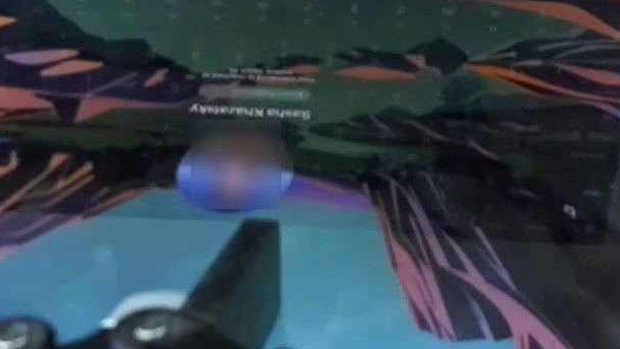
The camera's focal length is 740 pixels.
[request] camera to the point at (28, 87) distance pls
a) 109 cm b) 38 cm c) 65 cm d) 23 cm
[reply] d
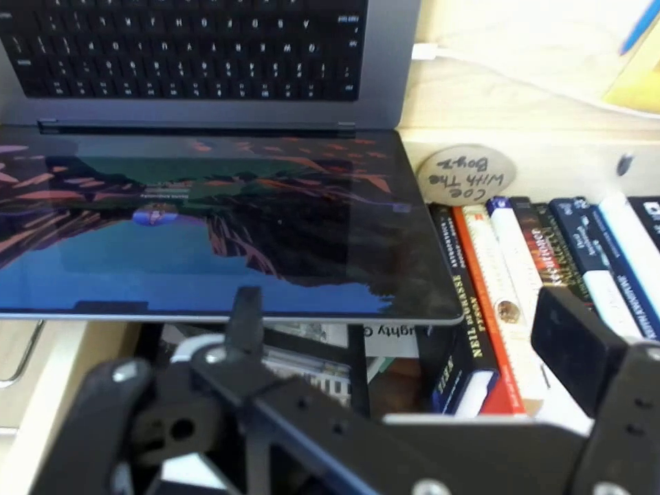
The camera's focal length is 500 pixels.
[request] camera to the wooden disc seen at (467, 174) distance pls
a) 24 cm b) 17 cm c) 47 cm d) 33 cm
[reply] c
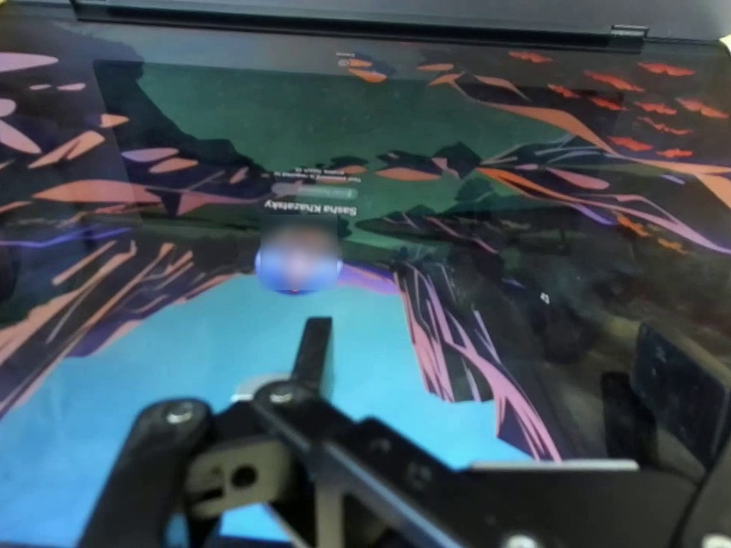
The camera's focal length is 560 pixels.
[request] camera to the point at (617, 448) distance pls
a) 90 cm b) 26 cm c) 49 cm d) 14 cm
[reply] d
